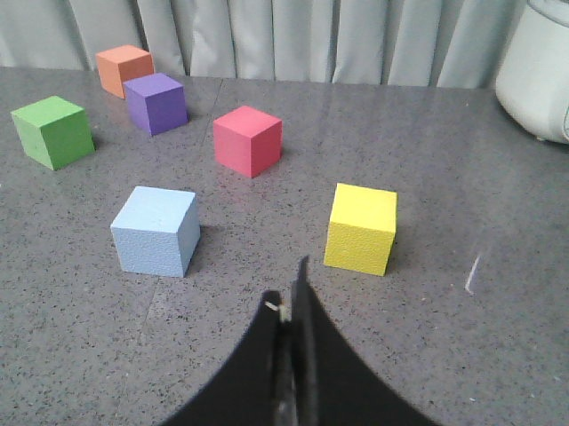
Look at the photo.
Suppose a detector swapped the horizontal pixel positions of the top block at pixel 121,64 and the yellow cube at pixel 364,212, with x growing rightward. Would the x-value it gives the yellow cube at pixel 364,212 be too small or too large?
too small
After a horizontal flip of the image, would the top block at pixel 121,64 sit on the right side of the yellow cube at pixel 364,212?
yes
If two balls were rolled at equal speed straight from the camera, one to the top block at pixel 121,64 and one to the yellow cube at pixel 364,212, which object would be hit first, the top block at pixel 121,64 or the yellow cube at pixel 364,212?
the yellow cube
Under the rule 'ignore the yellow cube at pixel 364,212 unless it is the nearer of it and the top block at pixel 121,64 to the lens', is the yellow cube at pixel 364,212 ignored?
no
